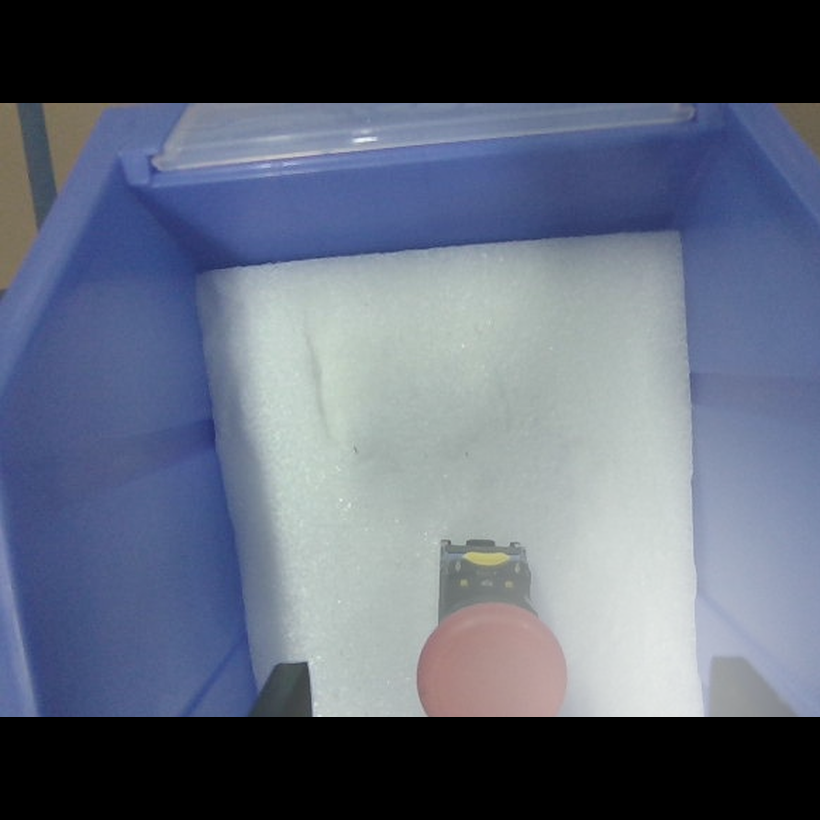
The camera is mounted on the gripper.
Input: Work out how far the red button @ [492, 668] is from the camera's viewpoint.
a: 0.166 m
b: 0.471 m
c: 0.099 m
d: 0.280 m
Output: a
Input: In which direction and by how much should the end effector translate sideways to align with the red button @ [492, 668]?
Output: Left 0.003 m
